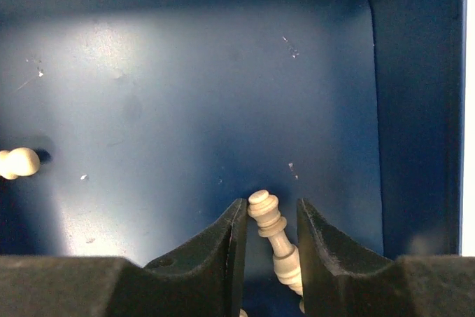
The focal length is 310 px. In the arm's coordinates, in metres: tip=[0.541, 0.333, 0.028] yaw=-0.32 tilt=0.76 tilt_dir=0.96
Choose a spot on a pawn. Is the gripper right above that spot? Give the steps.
Pawn: pixel (15, 163)
Going straight down, the gripper lands at: (271, 203)
Offset right in the image ≈ -0.102 m
Offset up in the image ≈ 0.024 m
Image right, in the arm's axes = (cos(yaw), sin(yaw)) = (cos(-0.32), sin(-0.32)) = (0.949, -0.315)
Image up, in the arm's axes = (-sin(yaw), cos(yaw)) = (0.315, 0.949)
Move = offset right × image right + offset up × image up = -0.102 × (0.949, -0.315) + 0.024 × (0.315, 0.949) = (-0.089, 0.055) m
Target = tip + move = (0.541, 0.333) + (-0.089, 0.055) = (0.452, 0.388) m
Length of the move = √((-0.089)² + 0.055²) = 0.105 m
Lined up (within 0.02 m)? 0.105 ≥ 0.02, so no
